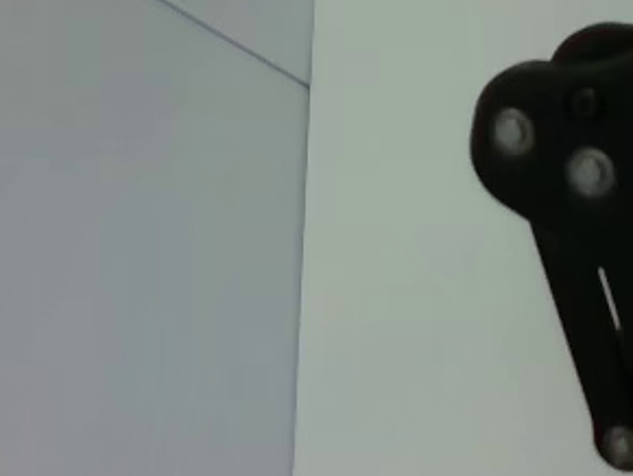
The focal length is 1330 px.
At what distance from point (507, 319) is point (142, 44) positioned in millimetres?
199

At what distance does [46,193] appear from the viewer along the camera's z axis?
46.3 cm

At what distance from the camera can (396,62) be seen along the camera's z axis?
0.509m

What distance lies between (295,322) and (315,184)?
0.058 meters

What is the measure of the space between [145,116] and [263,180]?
6.1 cm

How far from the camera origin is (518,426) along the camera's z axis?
1.242ft

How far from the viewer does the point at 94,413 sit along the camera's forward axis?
1.478ft

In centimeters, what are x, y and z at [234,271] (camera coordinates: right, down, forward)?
(-3.2, 1.3, 51.6)

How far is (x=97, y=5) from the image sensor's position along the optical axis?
50.5 cm

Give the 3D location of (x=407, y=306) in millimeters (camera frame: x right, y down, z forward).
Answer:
(30, 23, 451)

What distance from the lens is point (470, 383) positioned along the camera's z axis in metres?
0.405

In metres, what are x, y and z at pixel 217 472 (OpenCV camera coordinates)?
(-0.036, 0.085, 0.480)

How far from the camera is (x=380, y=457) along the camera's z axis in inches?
17.38

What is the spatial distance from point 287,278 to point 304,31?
0.387ft

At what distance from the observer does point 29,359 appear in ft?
1.438

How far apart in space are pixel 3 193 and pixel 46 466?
9.4 cm

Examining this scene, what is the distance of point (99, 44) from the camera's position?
0.500 meters

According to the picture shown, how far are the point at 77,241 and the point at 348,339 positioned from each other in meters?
0.104
